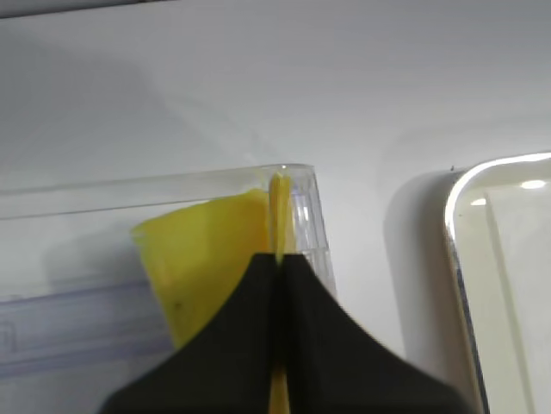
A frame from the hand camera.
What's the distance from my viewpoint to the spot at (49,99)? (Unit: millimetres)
215 millimetres

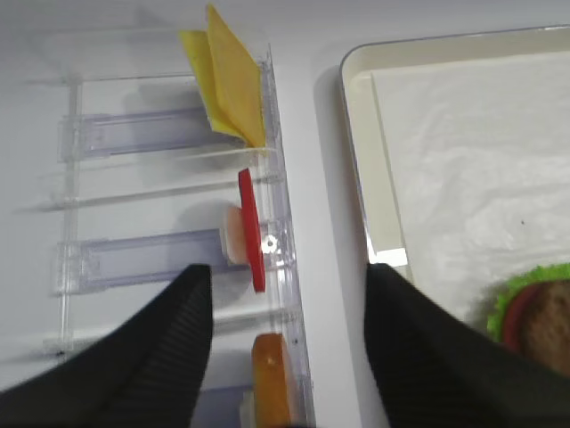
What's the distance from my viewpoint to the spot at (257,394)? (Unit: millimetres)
231 millimetres

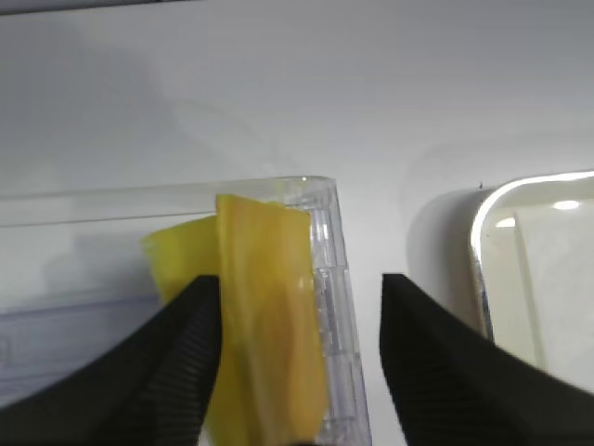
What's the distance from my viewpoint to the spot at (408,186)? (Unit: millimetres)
219 millimetres

